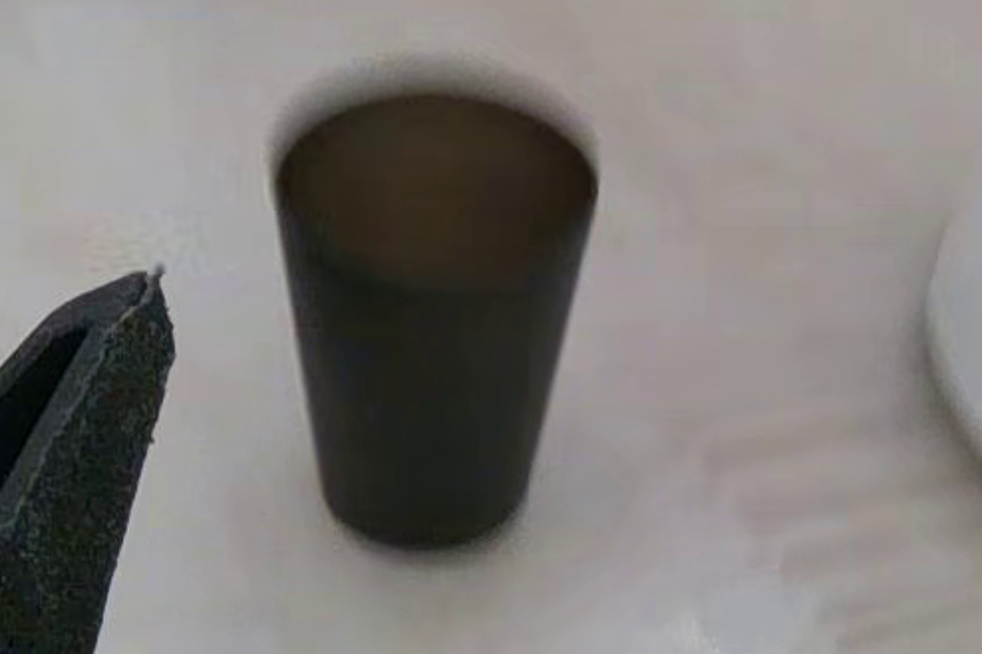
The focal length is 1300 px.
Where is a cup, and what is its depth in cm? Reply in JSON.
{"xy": [432, 317], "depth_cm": 28.6}
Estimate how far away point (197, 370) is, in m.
0.405
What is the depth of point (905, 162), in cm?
51.7
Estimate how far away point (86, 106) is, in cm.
49.8
